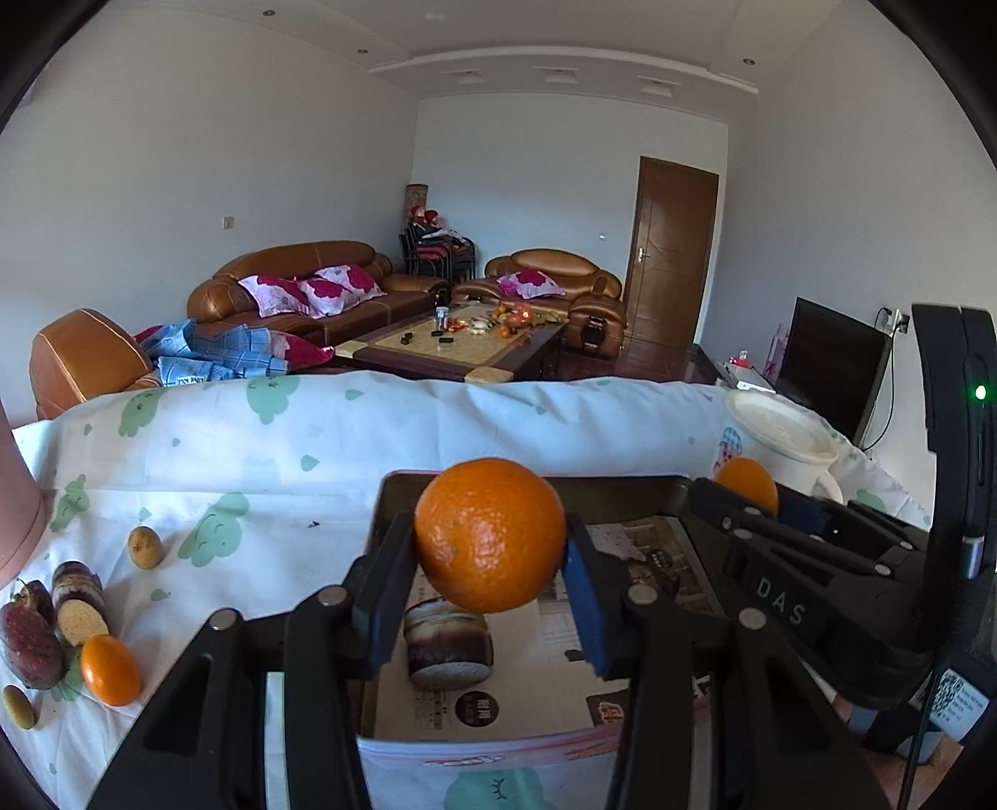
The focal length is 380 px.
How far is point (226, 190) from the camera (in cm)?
183.1
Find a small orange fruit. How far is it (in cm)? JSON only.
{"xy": [742, 476], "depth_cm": 15.1}
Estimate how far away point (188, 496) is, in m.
0.21
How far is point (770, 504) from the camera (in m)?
0.14
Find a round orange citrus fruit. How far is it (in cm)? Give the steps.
Pixel: (490, 521)
Edge pixels: (418, 551), (565, 518)
Span in pixels = √((565 − 418)² + (551 − 518)²) = 151 px
Physical span ≈ 4.2 cm
Depth = focal length × physical span ÷ span in pixels = 380 × 4.2 ÷ 151 = 10.6 cm
